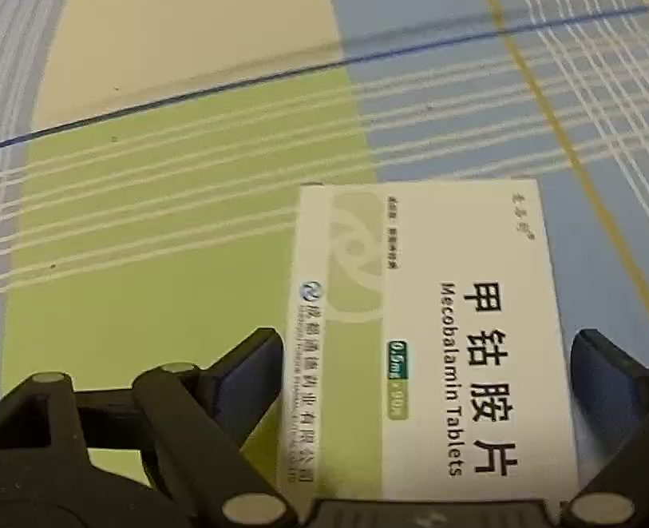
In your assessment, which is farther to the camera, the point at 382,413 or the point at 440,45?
the point at 440,45

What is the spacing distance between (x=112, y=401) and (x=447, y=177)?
0.463ft

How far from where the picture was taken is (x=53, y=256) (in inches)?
8.32

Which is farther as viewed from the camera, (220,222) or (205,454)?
(220,222)

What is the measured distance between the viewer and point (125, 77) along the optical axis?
250 millimetres

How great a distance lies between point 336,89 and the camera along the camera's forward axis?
0.23 m

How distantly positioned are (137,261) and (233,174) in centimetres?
4.7

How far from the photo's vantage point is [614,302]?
0.17 meters

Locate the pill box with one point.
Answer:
[441,326]

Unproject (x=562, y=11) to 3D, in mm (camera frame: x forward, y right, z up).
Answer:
(234, 104, 112)

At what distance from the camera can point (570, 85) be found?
0.21m

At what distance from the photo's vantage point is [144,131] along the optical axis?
23.3cm

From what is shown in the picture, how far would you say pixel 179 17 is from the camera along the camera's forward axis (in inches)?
10.42

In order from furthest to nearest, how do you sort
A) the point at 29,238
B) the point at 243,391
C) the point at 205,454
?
1. the point at 29,238
2. the point at 243,391
3. the point at 205,454

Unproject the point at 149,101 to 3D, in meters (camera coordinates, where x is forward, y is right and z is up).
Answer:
(0.240, -0.076, 0.066)

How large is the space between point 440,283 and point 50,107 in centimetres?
19.9

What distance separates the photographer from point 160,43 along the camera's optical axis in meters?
0.26

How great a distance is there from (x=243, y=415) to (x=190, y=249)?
0.09m
